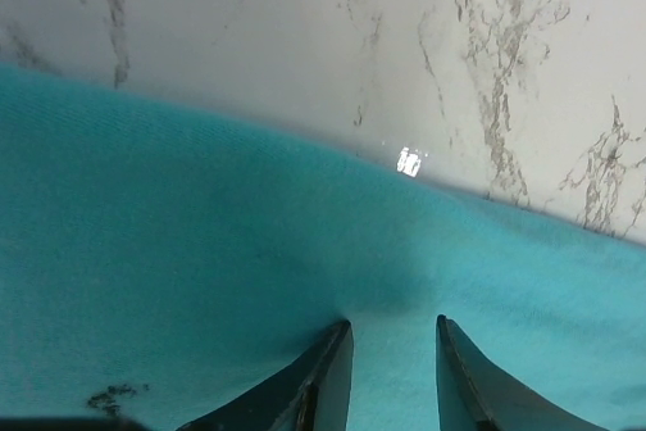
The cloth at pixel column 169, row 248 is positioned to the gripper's left.
